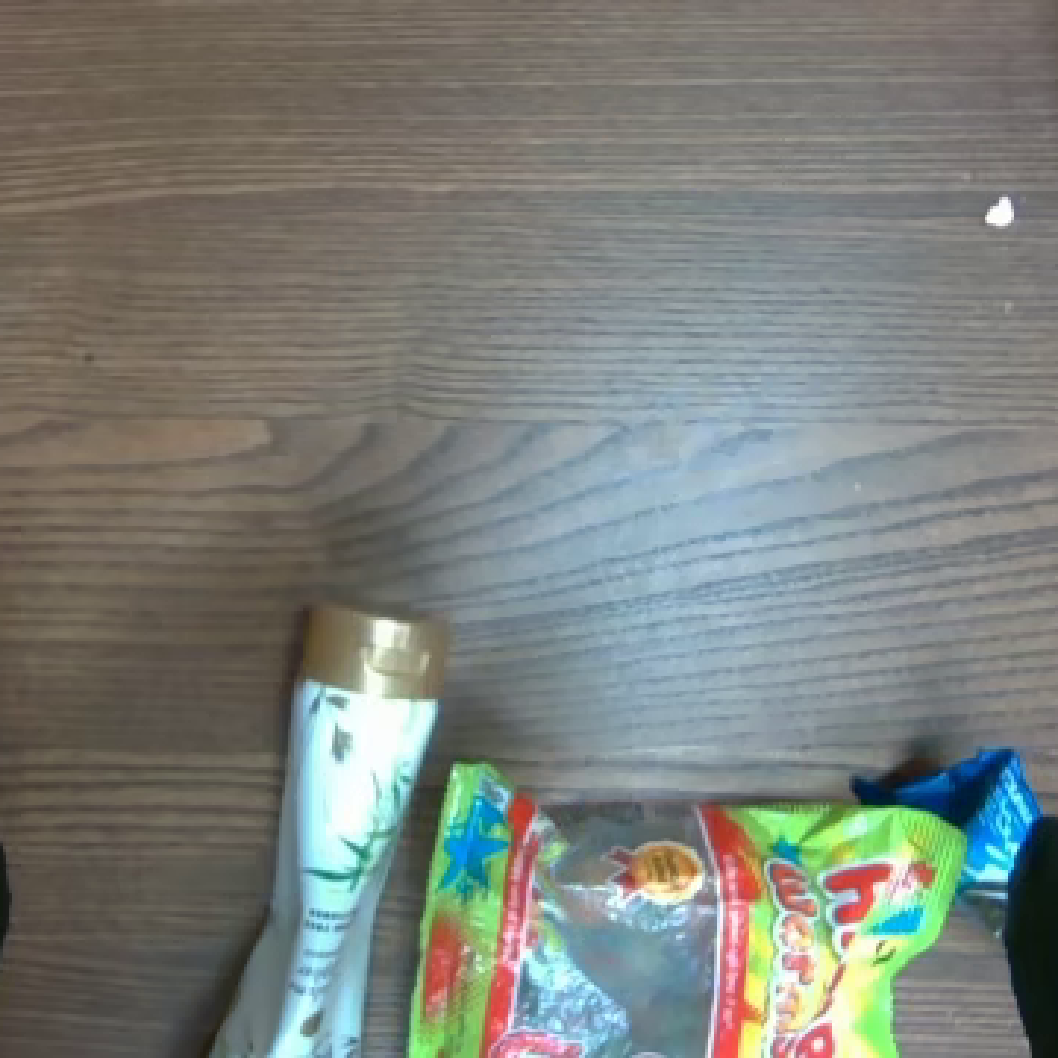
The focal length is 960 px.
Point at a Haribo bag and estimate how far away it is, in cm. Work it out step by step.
Position in the image: (671, 930)
Edges: (426, 908), (908, 957)
Apparent size = sqrt((908 - 426)^2 + (957 - 908)^2) = 484 px
Real size: about 16.1 cm
Depth = focal length * real size / apparent size = 960 * 16.1 / 484 = 31.9 cm
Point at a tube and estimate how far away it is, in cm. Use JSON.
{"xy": [368, 677], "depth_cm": 30.1}
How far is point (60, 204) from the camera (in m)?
0.36
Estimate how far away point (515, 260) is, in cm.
36.1
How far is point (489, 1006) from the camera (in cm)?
31.6
